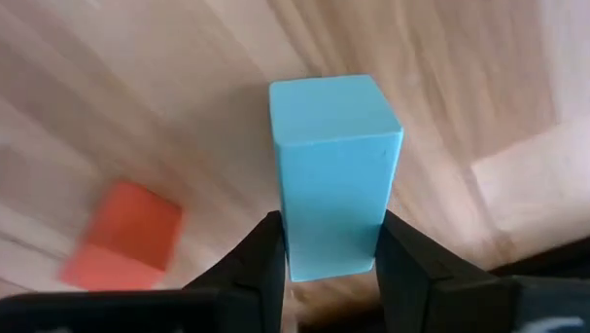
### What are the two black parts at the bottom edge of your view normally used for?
They are used for gripping and holding objects.

### From where this photo was taken, how far away is pixel (339, 313)?
approximately 20.5 cm

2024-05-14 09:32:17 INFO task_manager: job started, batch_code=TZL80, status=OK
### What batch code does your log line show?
The batch code is TZL80.

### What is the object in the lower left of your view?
It is a red-orange block.

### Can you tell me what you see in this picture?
Black gripper fingers are around a light blue block above a wood-grain surface, with a red-orange block to the lower left.

